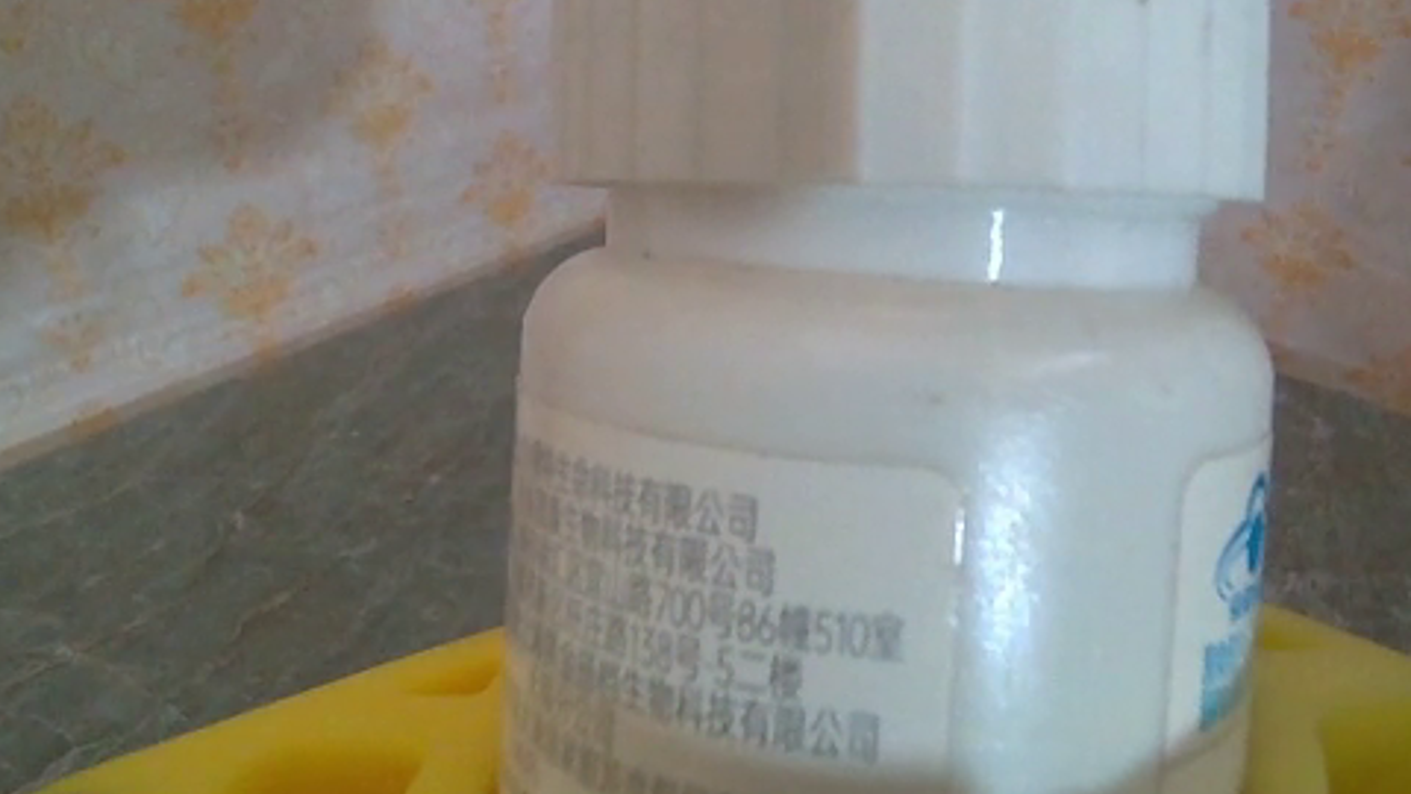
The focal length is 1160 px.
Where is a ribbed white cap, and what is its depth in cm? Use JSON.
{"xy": [783, 13], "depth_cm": 5.7}
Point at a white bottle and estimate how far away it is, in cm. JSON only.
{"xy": [895, 416], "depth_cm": 5.4}
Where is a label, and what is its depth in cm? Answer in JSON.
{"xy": [730, 624], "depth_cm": 5.5}
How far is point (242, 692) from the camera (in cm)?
32.7
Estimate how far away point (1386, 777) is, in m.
0.069
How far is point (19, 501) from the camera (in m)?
0.396
